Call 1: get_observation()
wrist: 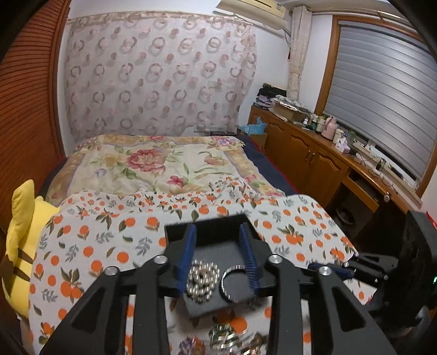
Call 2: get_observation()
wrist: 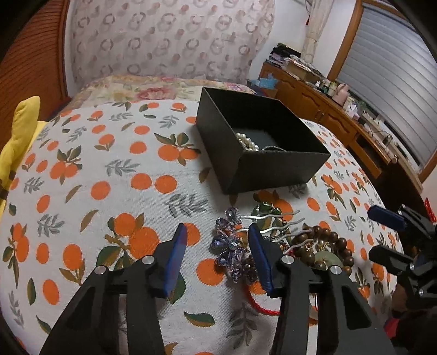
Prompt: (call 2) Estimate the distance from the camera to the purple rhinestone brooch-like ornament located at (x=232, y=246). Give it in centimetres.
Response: Approximately 12.1 centimeters.

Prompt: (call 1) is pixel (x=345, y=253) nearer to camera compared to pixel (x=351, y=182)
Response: Yes.

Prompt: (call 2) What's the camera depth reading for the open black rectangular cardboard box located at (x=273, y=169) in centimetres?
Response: Approximately 15.1 centimeters.

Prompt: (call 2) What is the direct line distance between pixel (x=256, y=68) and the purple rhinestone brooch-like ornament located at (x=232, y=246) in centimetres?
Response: Approximately 238.0 centimeters.

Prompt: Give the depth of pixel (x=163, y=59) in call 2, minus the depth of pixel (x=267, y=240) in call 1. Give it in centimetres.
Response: 110.8 centimeters.

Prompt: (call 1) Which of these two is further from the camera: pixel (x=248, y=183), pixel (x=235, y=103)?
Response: Pixel (x=235, y=103).

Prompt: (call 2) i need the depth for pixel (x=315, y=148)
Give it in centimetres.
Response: Approximately 18.5 centimeters.

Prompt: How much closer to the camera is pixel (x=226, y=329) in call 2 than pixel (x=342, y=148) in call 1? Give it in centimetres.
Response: 103.4 centimeters.

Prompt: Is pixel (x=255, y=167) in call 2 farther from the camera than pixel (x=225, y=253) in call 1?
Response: No.

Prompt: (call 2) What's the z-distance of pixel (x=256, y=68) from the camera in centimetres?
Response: Approximately 180.1 centimeters.

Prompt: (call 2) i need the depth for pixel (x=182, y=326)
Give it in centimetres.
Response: Approximately 8.3 centimeters.

